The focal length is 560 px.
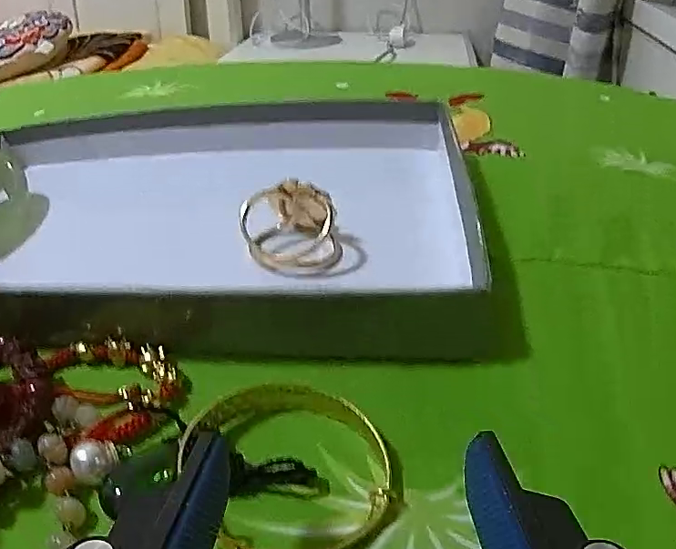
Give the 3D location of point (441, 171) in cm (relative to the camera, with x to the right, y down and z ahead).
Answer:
(5.5, -5.6, 29.6)

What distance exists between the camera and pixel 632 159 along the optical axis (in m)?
0.33

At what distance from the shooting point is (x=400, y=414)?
0.17m

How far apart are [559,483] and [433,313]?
67mm

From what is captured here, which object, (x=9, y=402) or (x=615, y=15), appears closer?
(x=9, y=402)

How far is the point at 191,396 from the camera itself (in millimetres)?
182

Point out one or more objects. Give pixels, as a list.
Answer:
- yellow-gold bangle (302, 486)

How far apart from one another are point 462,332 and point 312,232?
0.10 meters

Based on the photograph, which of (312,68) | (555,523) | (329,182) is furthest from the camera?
(312,68)

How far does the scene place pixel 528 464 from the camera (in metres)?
0.16

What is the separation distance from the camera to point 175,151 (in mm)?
331

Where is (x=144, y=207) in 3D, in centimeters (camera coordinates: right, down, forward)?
(-10.2, -3.6, 28.3)

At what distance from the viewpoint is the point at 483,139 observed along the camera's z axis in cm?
34.5

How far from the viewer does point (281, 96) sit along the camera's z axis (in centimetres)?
42.3

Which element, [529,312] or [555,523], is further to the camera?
[529,312]

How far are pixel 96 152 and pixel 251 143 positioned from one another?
0.10 m

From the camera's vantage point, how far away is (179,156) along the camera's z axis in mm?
330

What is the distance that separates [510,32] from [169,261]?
0.89 meters
